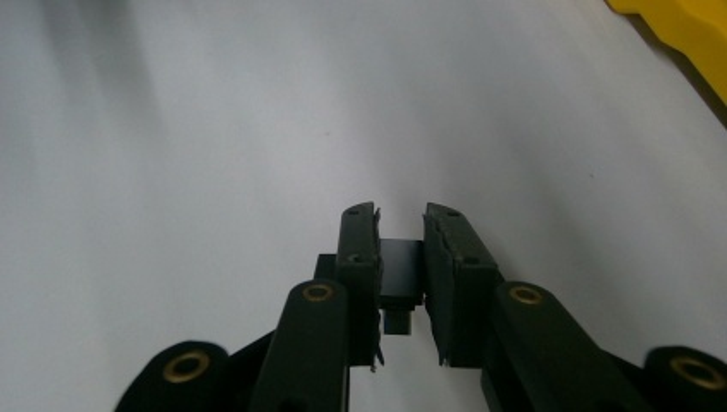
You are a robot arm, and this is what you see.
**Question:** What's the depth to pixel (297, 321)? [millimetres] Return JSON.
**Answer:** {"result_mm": 62}

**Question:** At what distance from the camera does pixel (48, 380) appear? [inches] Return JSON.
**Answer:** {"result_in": 5.4}

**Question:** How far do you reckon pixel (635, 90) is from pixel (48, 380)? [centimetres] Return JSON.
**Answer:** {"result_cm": 25.6}

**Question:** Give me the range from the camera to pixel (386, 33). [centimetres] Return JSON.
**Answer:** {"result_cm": 17.0}

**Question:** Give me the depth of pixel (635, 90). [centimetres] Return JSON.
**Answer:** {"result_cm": 15.3}

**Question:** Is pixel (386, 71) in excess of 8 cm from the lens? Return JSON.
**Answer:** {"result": true}

